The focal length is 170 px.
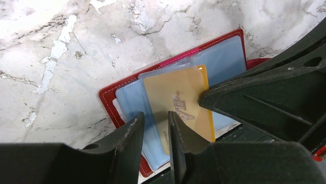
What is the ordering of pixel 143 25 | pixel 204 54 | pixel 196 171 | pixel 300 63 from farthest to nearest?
pixel 204 54 > pixel 143 25 > pixel 300 63 > pixel 196 171

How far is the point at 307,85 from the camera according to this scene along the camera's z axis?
0.369ft

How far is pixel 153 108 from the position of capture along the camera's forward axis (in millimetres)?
151

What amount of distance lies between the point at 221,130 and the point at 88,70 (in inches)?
6.73

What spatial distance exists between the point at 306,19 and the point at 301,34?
0.069 feet

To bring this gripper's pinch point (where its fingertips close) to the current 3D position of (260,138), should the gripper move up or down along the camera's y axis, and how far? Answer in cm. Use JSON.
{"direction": "down", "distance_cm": 5.1}

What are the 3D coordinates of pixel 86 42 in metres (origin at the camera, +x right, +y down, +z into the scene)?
(-0.057, -0.038, 0.122)

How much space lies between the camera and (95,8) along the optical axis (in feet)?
0.388

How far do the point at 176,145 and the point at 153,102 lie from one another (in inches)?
3.02

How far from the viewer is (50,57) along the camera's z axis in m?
0.114

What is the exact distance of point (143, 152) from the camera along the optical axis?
0.533 ft

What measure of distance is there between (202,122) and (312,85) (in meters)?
0.088

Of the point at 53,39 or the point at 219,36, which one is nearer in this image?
the point at 53,39

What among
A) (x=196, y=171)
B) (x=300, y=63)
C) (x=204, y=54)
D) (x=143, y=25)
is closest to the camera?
(x=196, y=171)

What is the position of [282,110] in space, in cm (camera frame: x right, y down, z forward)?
(8.8, 1.2, 12.3)

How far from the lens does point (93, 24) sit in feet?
0.395

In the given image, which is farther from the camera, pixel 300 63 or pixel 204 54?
pixel 204 54

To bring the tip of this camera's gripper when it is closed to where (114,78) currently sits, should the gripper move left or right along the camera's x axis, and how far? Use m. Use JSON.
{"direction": "left", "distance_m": 0.034}

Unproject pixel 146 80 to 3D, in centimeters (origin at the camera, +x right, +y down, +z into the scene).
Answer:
(-1.5, -1.1, 14.1)

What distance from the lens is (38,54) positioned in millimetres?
111

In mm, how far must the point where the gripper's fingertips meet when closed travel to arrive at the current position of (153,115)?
5

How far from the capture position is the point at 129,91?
140mm

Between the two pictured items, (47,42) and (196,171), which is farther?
(47,42)

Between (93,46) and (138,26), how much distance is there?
0.038 metres

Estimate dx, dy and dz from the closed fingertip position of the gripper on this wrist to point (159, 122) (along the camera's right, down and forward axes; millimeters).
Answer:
(3, 8, 8)

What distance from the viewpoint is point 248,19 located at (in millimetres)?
183

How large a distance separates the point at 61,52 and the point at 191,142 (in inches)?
4.21
